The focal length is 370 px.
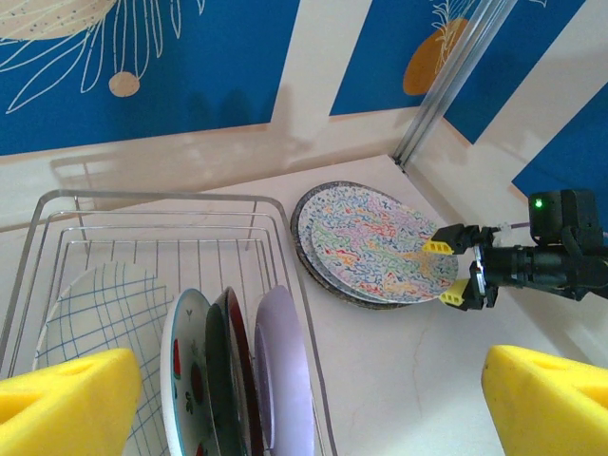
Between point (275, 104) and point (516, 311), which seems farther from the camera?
point (516, 311)

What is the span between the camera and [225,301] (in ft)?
1.139

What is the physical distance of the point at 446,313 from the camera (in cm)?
64.9

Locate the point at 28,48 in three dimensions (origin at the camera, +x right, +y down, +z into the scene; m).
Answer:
(-0.286, -0.185, 0.384)

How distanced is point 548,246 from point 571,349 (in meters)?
0.341

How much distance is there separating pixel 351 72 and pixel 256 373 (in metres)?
0.511

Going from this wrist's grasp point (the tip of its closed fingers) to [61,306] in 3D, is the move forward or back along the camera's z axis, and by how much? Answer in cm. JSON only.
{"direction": "forward", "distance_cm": 17.8}

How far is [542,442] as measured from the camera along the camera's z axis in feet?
0.236

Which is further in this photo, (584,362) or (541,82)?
(584,362)

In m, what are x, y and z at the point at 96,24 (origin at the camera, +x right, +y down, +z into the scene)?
(-0.224, -0.219, 0.397)

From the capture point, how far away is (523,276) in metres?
0.477

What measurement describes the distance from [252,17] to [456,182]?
574mm

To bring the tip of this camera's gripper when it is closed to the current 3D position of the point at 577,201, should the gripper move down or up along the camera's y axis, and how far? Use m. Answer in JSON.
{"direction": "up", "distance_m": 0.066}

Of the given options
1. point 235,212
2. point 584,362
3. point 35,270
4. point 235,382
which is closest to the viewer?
point 235,382

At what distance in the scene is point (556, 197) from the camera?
0.464 m

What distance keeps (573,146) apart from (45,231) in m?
0.830

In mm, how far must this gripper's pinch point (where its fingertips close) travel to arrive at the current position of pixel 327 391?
458

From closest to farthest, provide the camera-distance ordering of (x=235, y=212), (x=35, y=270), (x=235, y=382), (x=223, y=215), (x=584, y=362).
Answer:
(x=235, y=382) → (x=35, y=270) → (x=235, y=212) → (x=223, y=215) → (x=584, y=362)

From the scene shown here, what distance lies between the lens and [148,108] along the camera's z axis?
507 millimetres

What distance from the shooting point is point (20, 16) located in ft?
1.186

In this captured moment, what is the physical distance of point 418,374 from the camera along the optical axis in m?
0.563

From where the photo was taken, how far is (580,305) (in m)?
0.681

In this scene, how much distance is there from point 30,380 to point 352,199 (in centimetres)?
66.6

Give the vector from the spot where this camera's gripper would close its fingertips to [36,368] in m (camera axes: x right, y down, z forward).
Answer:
(-0.172, 0.055, 0.142)

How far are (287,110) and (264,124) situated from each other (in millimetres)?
46

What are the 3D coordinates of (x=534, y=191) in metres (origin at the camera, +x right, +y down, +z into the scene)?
(0.436, -0.068, 0.702)

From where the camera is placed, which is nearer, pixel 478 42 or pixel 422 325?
pixel 422 325
